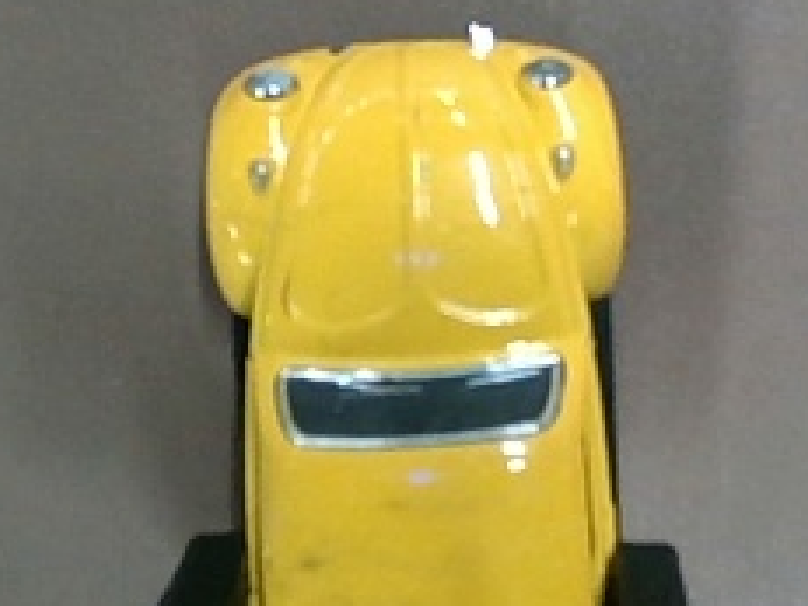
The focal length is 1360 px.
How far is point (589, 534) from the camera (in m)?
0.14
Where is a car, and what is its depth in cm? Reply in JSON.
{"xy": [421, 397], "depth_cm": 13.9}
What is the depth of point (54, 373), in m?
0.17
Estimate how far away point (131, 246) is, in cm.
17.1
